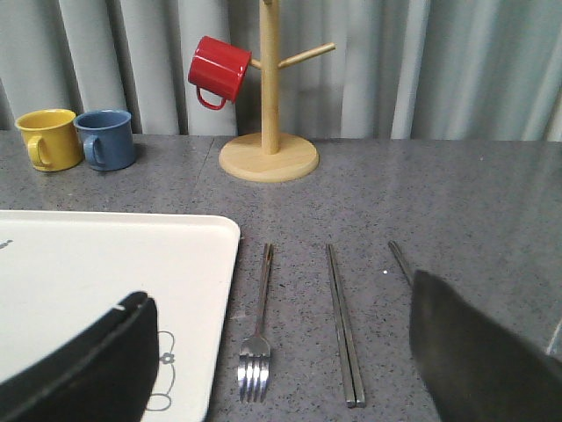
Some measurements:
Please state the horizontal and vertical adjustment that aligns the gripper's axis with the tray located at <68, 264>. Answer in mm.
Left: 214 mm, down: 141 mm
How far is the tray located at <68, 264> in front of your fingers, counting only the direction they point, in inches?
Approximately 11.3 in
